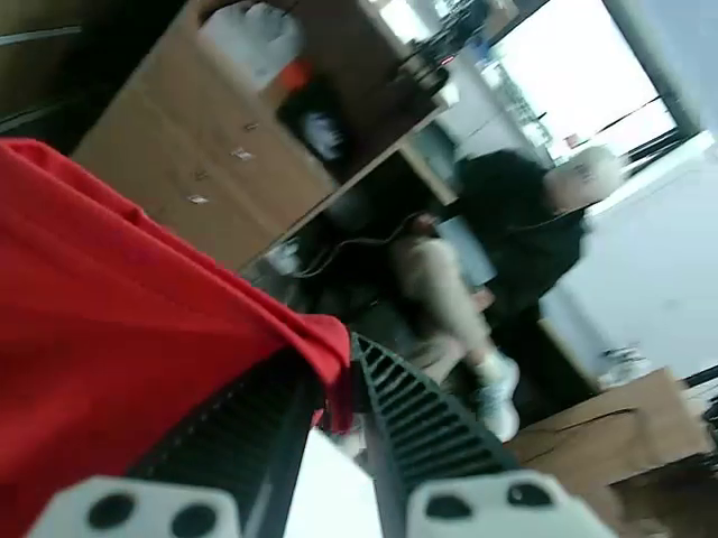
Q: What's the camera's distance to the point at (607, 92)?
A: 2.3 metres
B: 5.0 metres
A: A
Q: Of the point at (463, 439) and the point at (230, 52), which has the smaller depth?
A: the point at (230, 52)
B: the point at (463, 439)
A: B
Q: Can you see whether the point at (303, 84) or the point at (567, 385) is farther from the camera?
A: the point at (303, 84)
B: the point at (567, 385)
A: B
